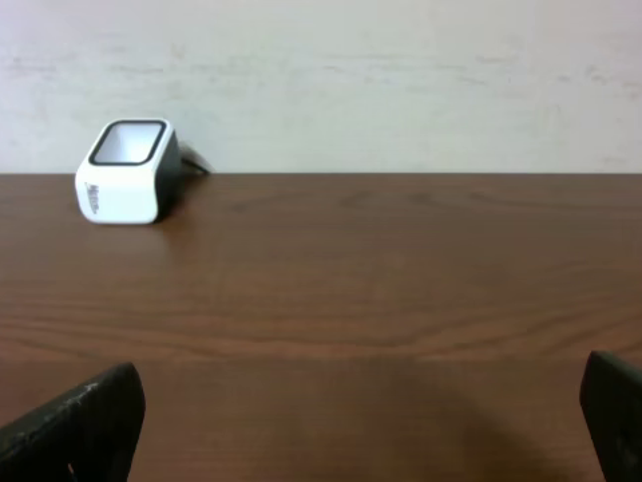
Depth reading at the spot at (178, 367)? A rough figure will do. ~32 cm
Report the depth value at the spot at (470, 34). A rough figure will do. ~51 cm
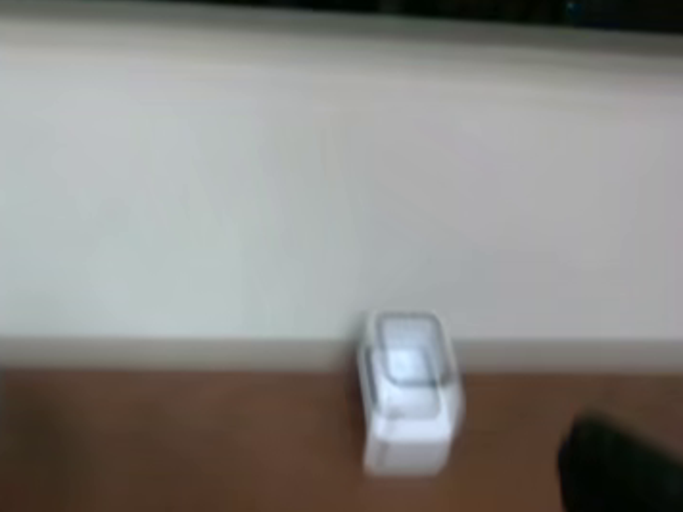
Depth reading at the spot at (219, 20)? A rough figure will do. ~53 cm
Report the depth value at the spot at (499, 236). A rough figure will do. ~71 cm
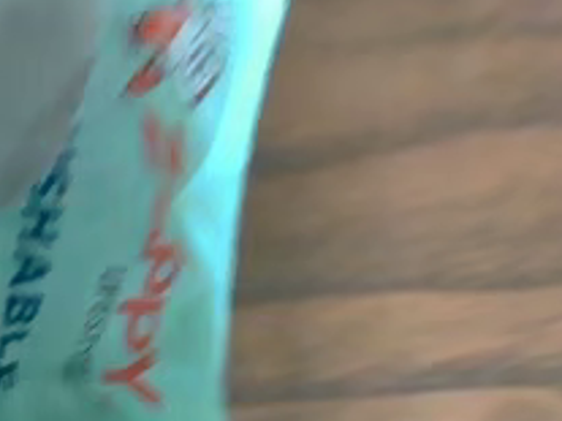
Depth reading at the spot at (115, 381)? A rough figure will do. ~9 cm
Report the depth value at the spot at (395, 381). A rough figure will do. ~14 cm
